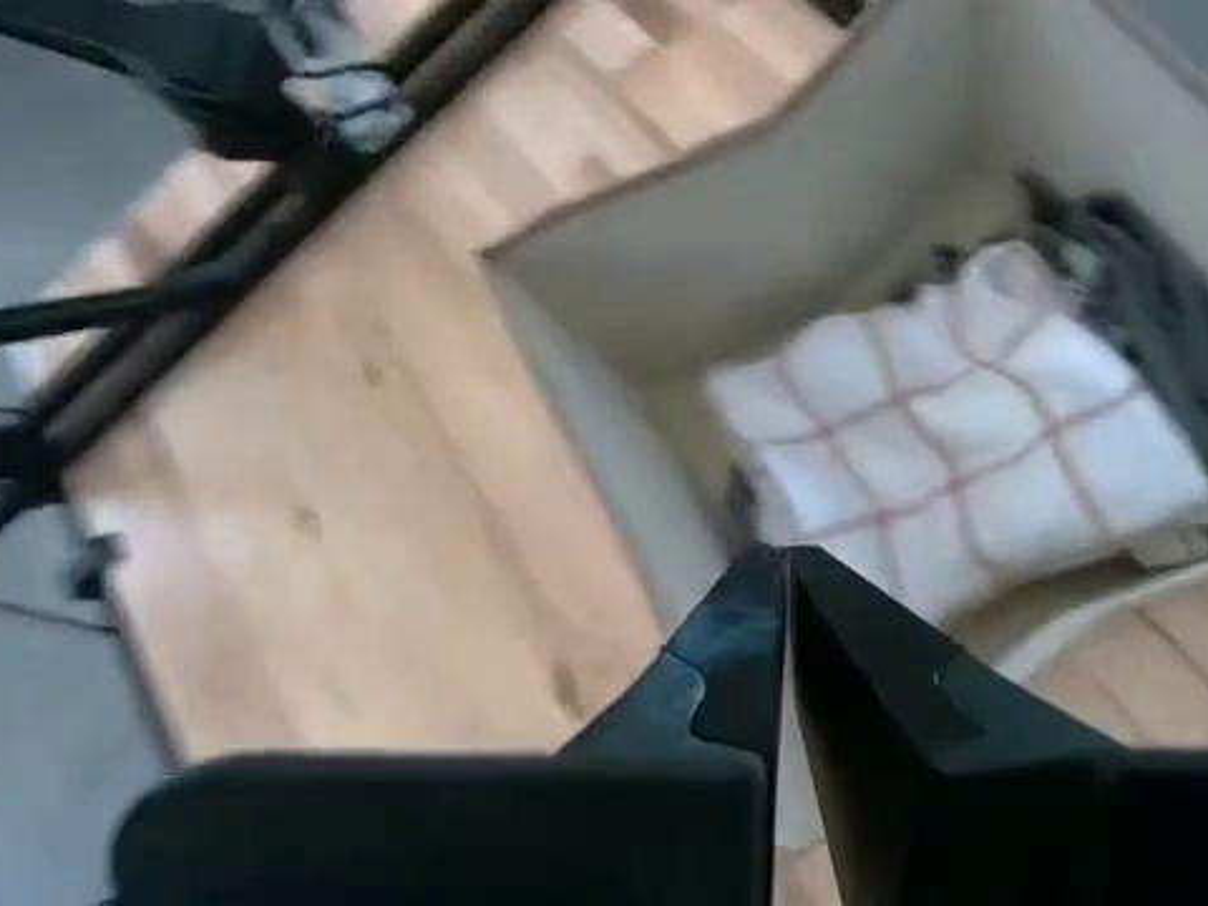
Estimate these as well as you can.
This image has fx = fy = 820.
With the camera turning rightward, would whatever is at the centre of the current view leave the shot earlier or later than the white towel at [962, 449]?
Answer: earlier
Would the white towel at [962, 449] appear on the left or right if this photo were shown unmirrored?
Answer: right
